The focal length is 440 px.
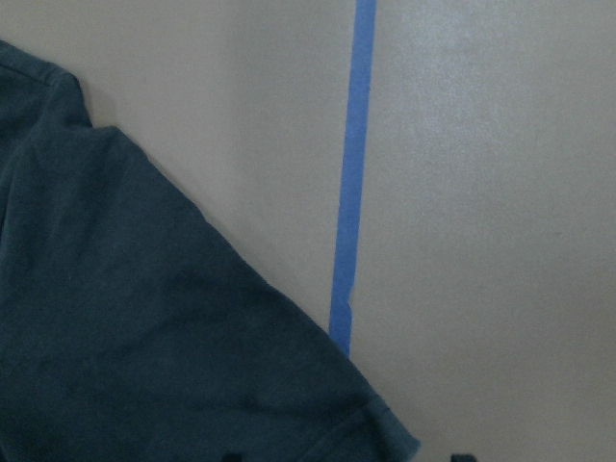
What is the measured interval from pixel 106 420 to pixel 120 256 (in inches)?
2.94

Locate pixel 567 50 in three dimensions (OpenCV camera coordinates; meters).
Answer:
(0.118, -0.082, 0.203)

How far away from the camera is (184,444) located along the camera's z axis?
0.196 metres

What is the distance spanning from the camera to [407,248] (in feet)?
0.651

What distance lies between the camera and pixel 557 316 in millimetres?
186

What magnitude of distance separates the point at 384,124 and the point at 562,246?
94 millimetres

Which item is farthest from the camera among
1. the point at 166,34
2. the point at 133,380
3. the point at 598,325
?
the point at 166,34

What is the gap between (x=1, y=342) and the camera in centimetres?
21.3

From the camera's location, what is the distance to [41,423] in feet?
0.664

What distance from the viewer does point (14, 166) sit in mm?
225

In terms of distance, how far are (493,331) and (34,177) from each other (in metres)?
0.229

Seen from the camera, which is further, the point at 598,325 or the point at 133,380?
the point at 133,380

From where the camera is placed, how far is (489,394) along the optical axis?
18.4 cm

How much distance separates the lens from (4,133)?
0.771 ft

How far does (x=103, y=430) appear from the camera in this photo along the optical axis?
0.201m

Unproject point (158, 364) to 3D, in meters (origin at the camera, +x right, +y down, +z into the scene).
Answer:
(-0.069, 0.062, 0.203)

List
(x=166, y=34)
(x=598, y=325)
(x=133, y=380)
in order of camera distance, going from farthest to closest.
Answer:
(x=166, y=34) → (x=133, y=380) → (x=598, y=325)

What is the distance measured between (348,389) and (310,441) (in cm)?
2.7

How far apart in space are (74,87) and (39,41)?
0.143 ft

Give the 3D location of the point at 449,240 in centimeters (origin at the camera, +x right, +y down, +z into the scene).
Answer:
(6.2, 0.5, 19.7)

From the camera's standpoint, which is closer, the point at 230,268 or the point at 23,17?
the point at 230,268

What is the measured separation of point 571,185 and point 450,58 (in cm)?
7.9
